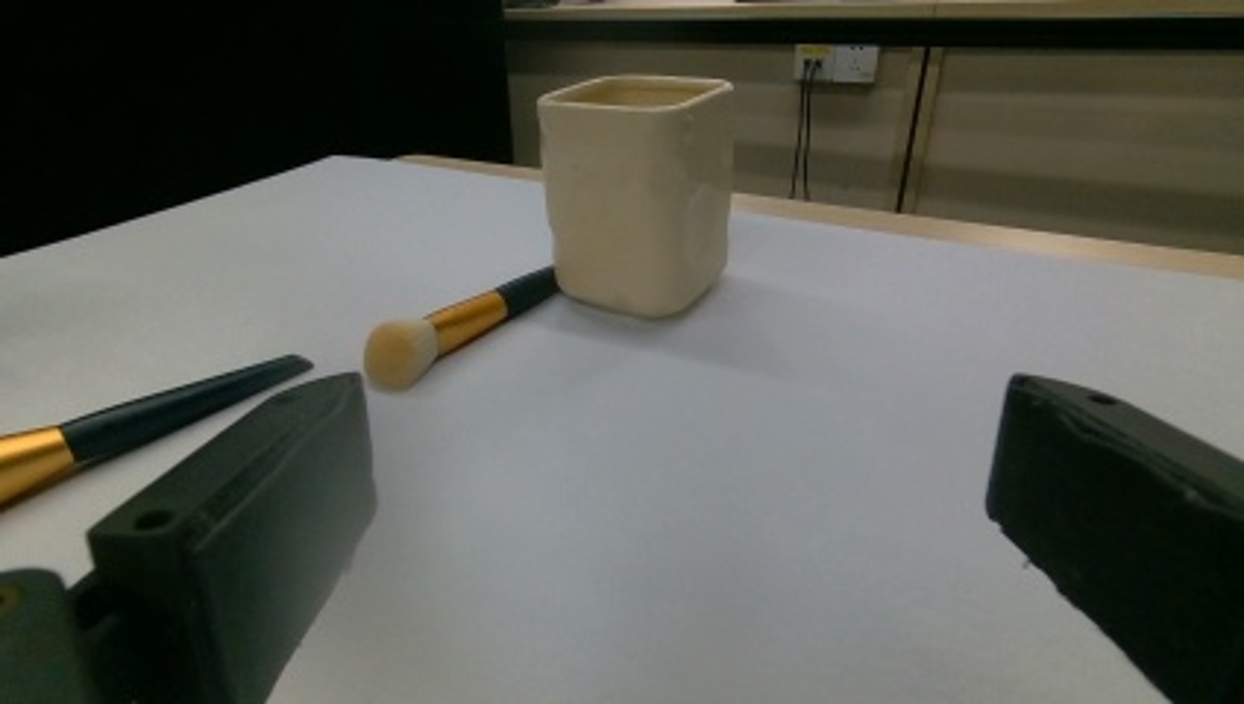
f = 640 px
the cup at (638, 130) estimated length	13.3 centimetres
